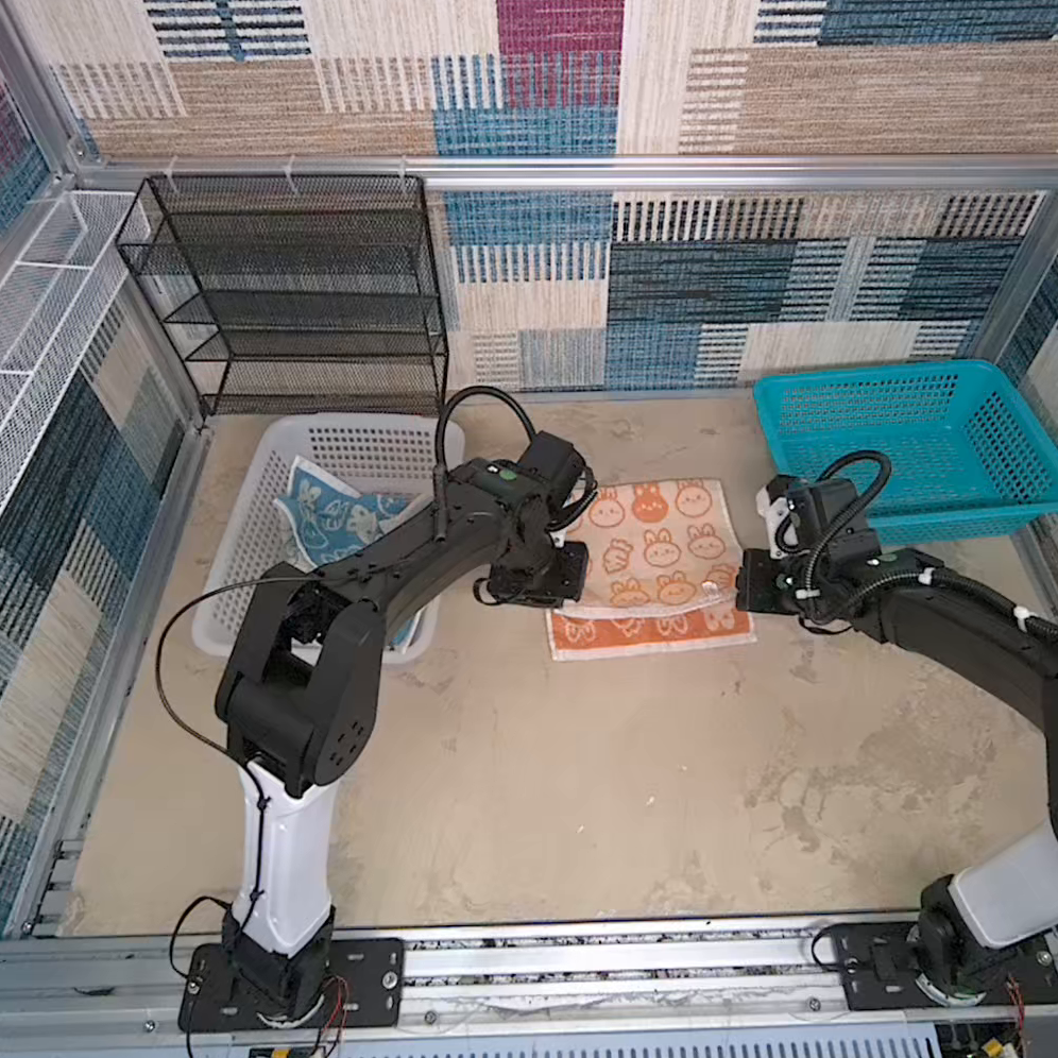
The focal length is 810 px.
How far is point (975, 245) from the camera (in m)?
1.079
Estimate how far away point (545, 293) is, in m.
1.132
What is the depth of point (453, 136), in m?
0.945
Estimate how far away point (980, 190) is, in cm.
101.7
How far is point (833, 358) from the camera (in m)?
1.239
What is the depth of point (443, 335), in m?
1.131
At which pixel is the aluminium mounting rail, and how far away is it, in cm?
(519, 1010), 73.7 cm
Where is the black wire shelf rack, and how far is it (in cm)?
(286, 293), 112.3 cm
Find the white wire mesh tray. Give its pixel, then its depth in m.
(69, 263), 0.904 m
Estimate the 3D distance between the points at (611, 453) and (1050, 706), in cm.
74.4
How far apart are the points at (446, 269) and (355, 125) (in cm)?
22.5
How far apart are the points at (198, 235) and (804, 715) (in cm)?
95.4
